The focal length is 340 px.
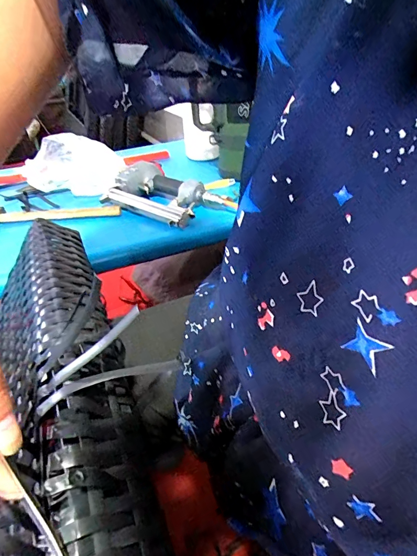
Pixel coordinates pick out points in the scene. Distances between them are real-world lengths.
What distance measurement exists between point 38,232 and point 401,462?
44.7 cm

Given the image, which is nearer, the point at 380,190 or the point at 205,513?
the point at 380,190

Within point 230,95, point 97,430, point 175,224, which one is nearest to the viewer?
point 97,430

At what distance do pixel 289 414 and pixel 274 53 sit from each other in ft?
0.604

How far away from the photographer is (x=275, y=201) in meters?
0.189

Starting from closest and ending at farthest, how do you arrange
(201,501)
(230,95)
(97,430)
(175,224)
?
(97,430) < (230,95) < (175,224) < (201,501)

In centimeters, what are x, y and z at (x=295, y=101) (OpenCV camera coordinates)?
(4.2, -8.5, 16.6)

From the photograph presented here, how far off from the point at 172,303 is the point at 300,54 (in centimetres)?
36.3

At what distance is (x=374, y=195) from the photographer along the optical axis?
5.67 inches

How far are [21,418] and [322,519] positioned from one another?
0.838 feet

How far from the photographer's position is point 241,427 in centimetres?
27.8

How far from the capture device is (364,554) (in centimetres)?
14.0

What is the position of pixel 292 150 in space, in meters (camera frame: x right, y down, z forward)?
(0.042, -0.065, 0.174)

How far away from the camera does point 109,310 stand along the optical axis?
1.304 metres

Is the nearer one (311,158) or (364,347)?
(364,347)

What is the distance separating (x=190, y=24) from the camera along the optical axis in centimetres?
19.8

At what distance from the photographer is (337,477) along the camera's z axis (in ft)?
0.515

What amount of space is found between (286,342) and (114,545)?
14.7 centimetres

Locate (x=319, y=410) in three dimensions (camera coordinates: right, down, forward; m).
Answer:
(0.054, 0.065, 0.168)

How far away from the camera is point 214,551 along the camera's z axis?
2.183ft

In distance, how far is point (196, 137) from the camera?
945 mm

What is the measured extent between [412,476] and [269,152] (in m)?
0.164

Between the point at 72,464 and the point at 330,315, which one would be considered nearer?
the point at 330,315
